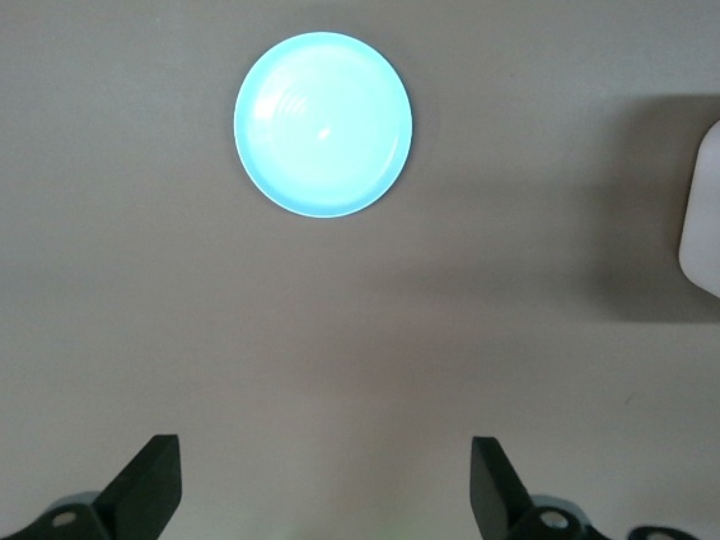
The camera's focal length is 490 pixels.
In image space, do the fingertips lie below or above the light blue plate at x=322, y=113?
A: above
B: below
B
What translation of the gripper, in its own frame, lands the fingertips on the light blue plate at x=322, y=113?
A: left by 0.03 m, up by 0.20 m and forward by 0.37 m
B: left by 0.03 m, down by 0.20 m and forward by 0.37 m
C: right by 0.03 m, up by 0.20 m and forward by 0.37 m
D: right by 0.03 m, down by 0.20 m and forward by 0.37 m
A
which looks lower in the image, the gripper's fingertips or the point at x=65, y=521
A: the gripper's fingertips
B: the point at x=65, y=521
B
